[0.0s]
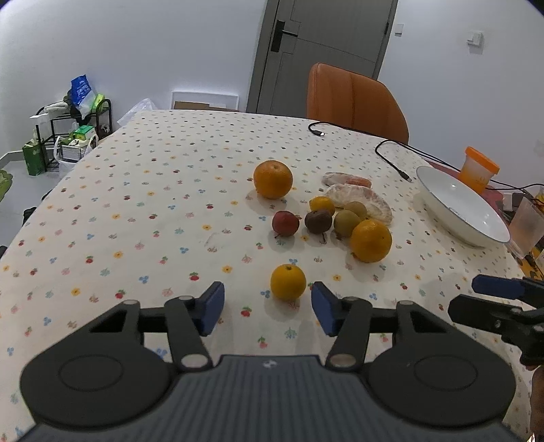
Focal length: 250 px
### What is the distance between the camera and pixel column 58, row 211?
0.193 m

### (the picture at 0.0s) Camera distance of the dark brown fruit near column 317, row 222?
0.233 m

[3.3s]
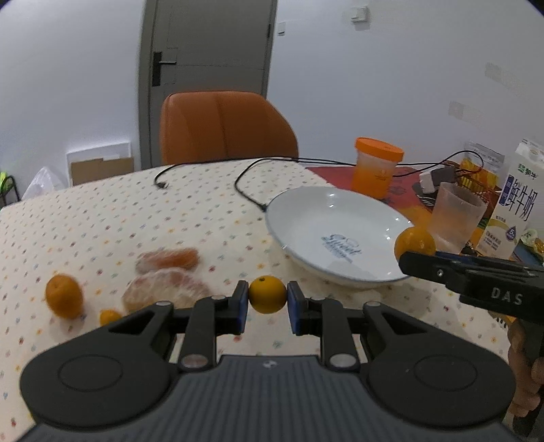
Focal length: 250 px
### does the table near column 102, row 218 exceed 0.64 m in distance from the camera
No

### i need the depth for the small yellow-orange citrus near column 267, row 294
0.137 m

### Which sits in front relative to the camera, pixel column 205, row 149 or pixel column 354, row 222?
Pixel column 354, row 222

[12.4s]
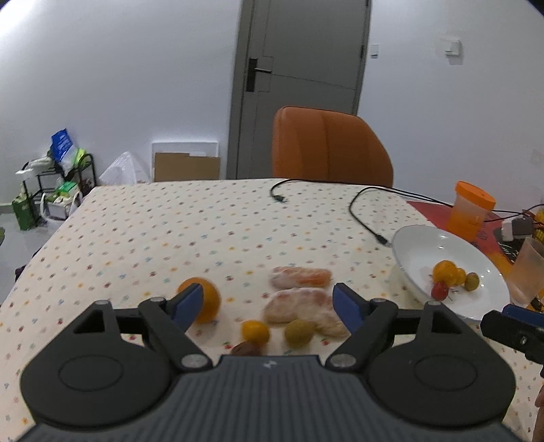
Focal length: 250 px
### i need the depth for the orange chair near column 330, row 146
0.726 m

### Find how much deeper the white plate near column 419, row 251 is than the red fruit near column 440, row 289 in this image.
0.083 m

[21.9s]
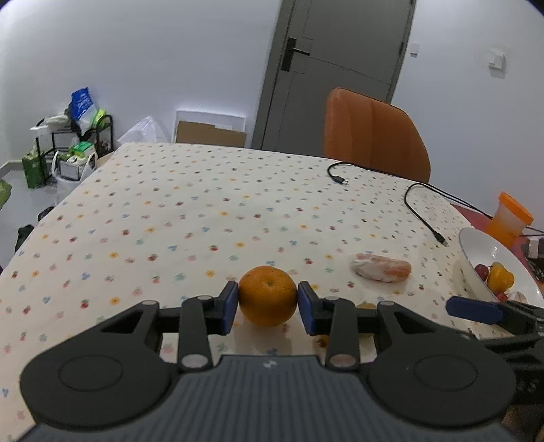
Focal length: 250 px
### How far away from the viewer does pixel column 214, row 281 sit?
0.198 m

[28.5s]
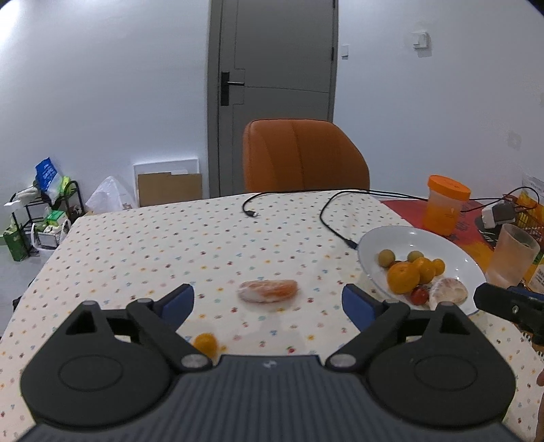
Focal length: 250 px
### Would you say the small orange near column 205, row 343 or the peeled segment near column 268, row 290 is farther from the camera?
The peeled segment

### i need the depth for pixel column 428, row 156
0.934 m

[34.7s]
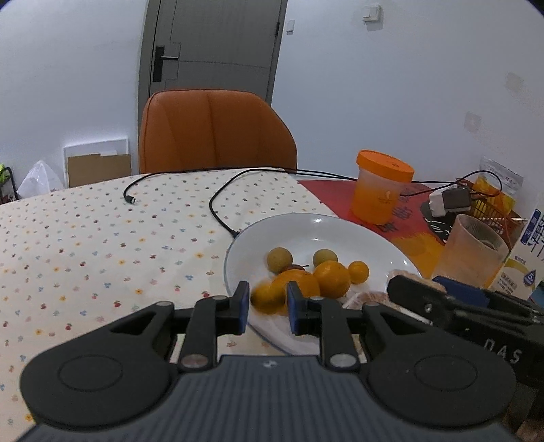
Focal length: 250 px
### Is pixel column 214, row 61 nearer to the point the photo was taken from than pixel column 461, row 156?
No

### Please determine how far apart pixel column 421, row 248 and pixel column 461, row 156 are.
0.465 m

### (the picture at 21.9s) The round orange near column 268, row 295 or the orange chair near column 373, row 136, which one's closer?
The round orange

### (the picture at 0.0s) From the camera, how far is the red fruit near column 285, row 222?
0.219 m

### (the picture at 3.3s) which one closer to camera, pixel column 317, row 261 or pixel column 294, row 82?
Pixel column 317, row 261

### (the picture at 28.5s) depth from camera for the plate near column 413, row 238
0.372 m

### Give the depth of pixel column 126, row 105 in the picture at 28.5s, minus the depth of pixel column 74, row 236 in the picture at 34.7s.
1.053 m

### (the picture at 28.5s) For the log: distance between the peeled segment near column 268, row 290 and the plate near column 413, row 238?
0.262 m

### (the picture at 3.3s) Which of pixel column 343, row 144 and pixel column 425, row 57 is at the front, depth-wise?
Pixel column 425, row 57

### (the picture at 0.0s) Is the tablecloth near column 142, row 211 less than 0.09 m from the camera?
No

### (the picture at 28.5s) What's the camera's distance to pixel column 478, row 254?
0.388 m

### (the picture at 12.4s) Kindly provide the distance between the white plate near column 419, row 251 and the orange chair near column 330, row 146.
0.481 m

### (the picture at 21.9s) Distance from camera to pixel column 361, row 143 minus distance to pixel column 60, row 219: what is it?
0.414 m

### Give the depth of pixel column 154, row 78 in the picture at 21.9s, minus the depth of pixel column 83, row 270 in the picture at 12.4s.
1.040 m

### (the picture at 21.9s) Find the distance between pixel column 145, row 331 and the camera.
0.071 m

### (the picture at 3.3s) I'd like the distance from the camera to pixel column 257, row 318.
0.214 m

